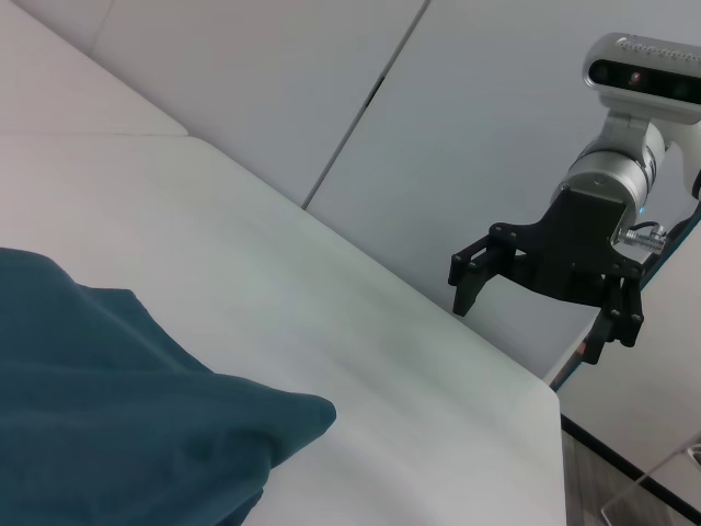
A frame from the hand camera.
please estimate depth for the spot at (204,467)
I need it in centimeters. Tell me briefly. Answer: Looks like 35.8 cm.
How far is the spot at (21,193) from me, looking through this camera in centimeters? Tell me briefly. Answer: Around 49.7 cm.
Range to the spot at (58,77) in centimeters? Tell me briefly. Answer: Estimated at 78.0 cm.
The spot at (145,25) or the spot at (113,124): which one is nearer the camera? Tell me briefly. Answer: the spot at (113,124)
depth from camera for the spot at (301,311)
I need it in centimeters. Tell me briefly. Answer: Maybe 59.7 cm.
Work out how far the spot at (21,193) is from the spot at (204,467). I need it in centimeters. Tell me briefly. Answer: Estimated: 26.8 cm.
